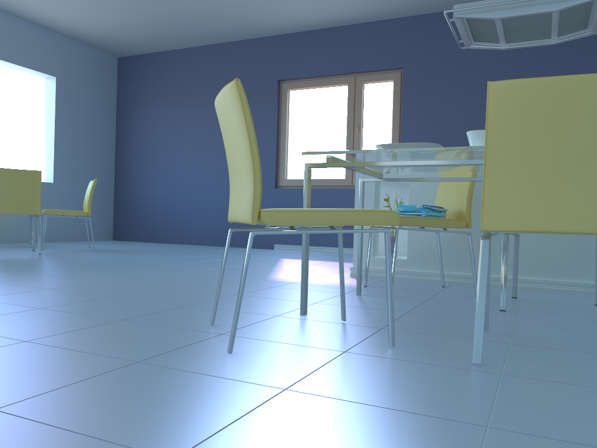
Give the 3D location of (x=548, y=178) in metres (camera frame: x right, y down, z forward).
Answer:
(0.60, -0.11, 1.24)

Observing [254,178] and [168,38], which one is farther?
[168,38]

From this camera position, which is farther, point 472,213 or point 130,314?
point 472,213

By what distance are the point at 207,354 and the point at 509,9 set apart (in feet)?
8.73

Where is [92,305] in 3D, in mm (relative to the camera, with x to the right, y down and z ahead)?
(-776, 309, 1952)

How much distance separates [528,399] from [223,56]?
19.7 feet

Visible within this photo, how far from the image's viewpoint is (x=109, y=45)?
21.6 feet

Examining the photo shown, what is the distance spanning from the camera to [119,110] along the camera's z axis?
7.05 metres

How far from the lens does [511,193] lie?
4.20 ft

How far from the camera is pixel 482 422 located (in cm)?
91

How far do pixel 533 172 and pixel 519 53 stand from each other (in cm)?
424

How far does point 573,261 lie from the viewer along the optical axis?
9.07ft

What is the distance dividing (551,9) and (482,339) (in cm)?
234

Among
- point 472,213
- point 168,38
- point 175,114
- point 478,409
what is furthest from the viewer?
point 175,114

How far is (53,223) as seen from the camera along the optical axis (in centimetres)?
622

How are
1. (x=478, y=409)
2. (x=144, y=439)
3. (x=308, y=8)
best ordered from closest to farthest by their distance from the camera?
(x=144, y=439), (x=478, y=409), (x=308, y=8)

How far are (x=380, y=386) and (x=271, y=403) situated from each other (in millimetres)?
255

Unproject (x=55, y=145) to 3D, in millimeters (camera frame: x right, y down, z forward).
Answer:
(-2917, -942, 6211)

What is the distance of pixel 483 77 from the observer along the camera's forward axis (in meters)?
5.05

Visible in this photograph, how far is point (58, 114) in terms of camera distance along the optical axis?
20.5ft

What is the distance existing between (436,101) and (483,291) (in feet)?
14.1

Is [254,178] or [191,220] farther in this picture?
[191,220]

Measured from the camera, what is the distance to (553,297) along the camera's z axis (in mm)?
2587
